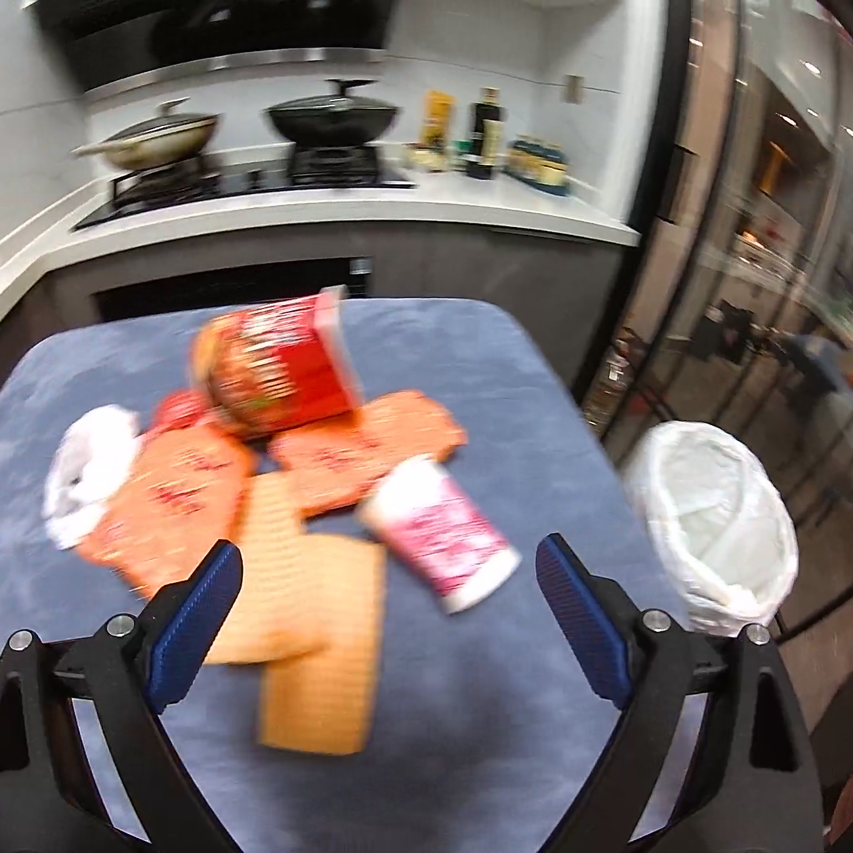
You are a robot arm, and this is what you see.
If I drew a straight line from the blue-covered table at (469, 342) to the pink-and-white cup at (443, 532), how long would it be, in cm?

28.8

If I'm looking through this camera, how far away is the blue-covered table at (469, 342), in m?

0.447

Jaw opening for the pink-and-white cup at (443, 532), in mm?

50

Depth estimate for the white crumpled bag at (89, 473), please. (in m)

0.245

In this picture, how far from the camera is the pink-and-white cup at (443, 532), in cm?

21.1

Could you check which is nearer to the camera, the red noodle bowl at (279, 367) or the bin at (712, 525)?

red noodle bowl

